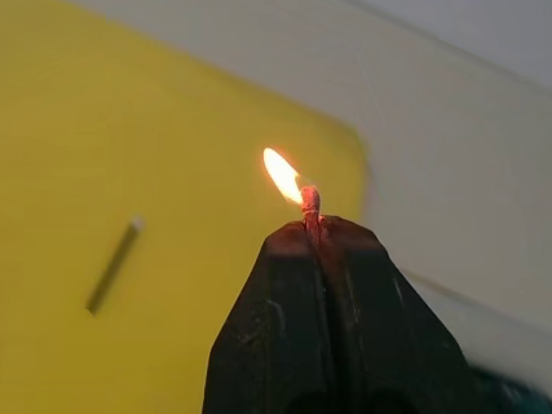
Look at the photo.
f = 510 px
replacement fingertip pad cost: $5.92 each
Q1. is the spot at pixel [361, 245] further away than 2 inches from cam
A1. Yes

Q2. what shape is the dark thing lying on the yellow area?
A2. thin and straight, like a stick

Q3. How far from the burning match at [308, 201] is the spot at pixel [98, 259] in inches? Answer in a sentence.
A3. The burning match at [308, 201] lies at a distance from the spot at pixel [98, 259] of about 7.3 inches.

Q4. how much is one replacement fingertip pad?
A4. $5.92

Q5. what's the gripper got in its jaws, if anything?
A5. a burning match

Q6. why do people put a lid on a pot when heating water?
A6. It traps heat and steam so the water boils faster.

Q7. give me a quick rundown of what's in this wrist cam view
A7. A dark two-fingered gripper points up from the bottom of the frame, with a small lit match at its tips. Behind it is a blurry yellow surface with a thin dark stick with a pale tip lying on it. The rest of the background is plain pale grey or white.

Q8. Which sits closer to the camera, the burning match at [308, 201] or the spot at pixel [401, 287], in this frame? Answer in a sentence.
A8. Of the burning match at [308, 201] and the spot at pixel [401, 287], the camera is closer to the spot at pixel [401, 287].

